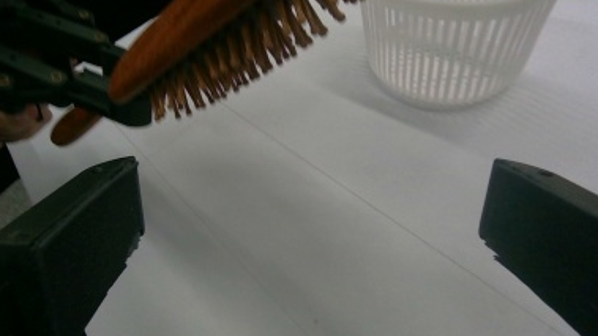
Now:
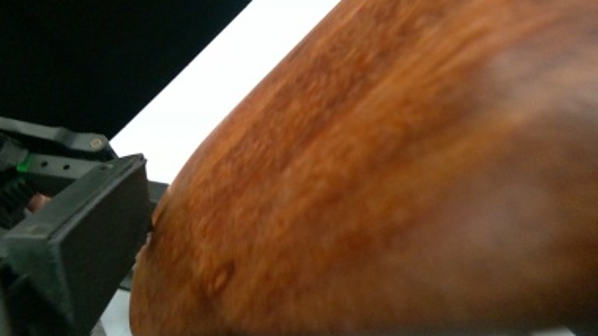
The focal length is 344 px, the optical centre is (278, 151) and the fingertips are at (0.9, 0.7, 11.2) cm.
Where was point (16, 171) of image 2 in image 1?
[16, 13]
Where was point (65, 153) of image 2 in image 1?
[57, 14]
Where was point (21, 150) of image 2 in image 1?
[21, 1]
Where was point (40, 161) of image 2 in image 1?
[36, 13]
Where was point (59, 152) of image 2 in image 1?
[52, 11]
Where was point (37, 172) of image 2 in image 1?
[33, 19]
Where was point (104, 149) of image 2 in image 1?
[89, 20]
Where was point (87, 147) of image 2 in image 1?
[75, 14]
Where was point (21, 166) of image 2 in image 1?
[20, 12]
